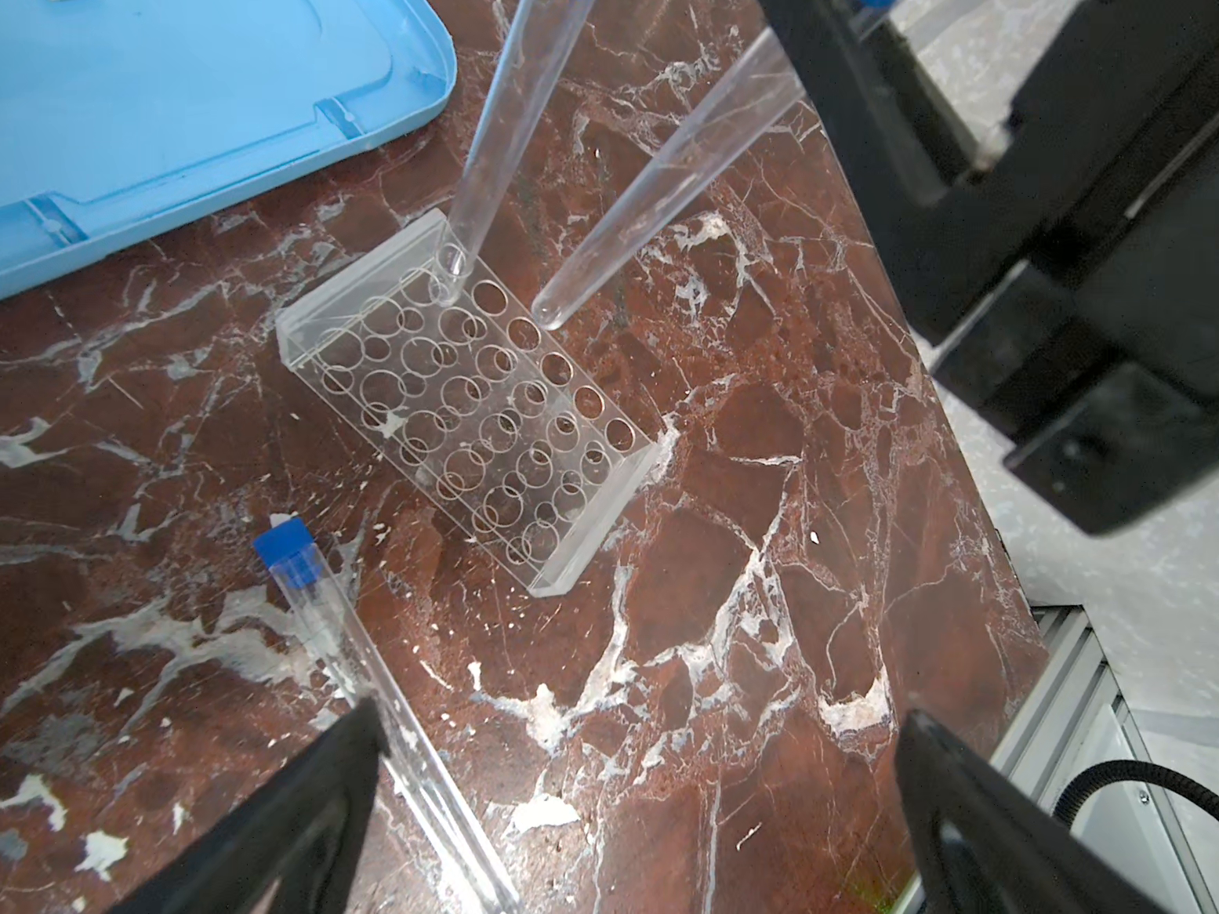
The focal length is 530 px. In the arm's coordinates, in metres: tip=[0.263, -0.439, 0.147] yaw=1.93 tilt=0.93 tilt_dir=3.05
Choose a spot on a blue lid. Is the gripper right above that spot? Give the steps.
Blue lid: at (92, 118)
Where the gripper would land: (450, 692)
Offset right in the image: about -0.145 m
Offset up in the image: about 0.180 m
Image right, in the arm's axes = (cos(yaw), sin(yaw)) = (cos(1.93), sin(1.93)) = (-0.352, 0.936)
Image up, in the arm's axes = (-sin(yaw), cos(yaw)) = (-0.936, -0.352)
Move = offset right * image right + offset up * image up = -0.145 * (-0.352, 0.936) + 0.180 * (-0.936, -0.352) = (-0.117, -0.199) m
Goal = tip + move = (0.263, -0.439) + (-0.117, -0.199) = (0.146, -0.638) m
Length of the move = sqrt((-0.117)^2 + (-0.199)^2) = 0.231 m
Lined up (within 0.02 m)? 0.231 >= 0.02, so no
